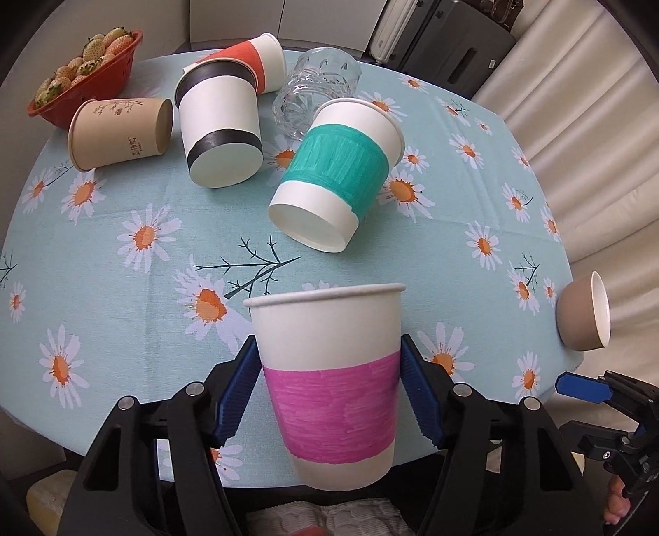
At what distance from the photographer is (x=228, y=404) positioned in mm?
72

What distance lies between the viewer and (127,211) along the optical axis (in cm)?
15.0

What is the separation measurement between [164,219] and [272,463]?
0.19 m

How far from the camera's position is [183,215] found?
162 mm

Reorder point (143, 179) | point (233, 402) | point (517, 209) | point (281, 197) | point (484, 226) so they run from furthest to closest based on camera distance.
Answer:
1. point (517, 209)
2. point (484, 226)
3. point (143, 179)
4. point (281, 197)
5. point (233, 402)

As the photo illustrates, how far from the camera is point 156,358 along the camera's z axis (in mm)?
129

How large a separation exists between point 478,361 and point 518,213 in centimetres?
22.0

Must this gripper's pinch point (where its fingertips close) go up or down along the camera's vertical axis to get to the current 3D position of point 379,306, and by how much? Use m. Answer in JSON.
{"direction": "up", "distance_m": 0.024}

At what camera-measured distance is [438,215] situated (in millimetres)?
221

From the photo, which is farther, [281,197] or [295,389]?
[281,197]

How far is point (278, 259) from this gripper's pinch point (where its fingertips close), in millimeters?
71

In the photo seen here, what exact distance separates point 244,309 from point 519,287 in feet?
0.90

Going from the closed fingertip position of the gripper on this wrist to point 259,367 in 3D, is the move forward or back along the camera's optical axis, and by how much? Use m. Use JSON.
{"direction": "back", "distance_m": 0.023}

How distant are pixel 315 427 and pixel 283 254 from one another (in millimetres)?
118

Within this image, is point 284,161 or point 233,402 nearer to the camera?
point 233,402

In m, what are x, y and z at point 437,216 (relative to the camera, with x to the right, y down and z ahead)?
(0.099, -0.056, 0.220)

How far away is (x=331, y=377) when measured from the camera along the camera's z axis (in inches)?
3.24

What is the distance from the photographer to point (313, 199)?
12.9 centimetres

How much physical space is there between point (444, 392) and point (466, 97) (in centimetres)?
130.2

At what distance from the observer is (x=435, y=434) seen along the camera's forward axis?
0.06m

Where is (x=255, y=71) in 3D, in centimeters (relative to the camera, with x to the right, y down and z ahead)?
(-7.0, -18.7, 16.9)

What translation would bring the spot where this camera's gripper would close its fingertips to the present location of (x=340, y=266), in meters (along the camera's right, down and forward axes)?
(0.007, -0.042, 0.050)

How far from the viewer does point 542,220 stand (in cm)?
28.9

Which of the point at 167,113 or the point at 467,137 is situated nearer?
the point at 167,113

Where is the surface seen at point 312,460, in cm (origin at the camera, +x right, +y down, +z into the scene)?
(-0.8, 7.6, 8.5)

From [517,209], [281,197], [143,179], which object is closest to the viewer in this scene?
[281,197]

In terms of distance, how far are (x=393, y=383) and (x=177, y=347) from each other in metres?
0.13
